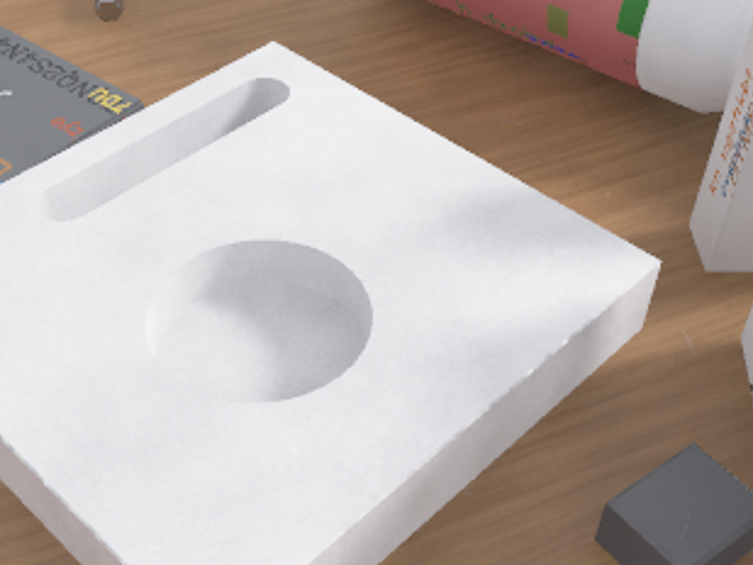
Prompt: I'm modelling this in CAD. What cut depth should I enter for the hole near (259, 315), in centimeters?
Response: 1.4

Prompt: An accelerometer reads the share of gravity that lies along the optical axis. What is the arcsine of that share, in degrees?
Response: 44

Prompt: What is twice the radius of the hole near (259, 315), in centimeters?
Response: 4.9

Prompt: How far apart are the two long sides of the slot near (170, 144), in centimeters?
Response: 1.4

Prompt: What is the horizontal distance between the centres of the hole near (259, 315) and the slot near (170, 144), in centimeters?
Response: 6.7

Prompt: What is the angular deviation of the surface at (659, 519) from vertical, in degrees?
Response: 89

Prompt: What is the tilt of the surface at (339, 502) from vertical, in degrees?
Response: 90

